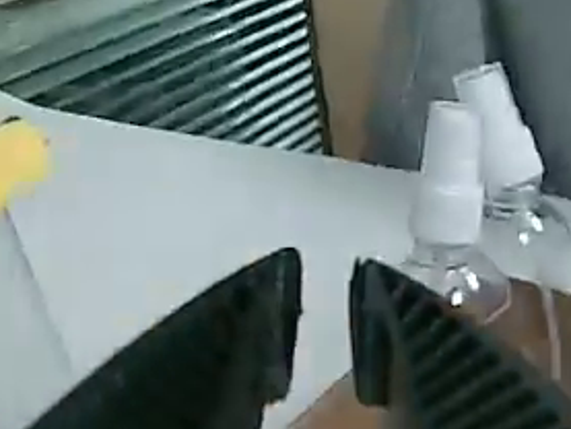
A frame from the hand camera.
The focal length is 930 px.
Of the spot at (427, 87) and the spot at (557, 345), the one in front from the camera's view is the spot at (557, 345).
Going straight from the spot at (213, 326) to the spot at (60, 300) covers 41.2cm.
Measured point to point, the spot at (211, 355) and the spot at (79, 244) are 47.2cm apart.
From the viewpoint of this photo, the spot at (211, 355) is 11.2cm away.
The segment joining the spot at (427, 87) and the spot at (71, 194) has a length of 24.6cm.
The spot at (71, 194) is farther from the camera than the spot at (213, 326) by 52.1cm.
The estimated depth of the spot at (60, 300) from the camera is 51.4cm.
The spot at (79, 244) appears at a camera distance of 57.1cm.
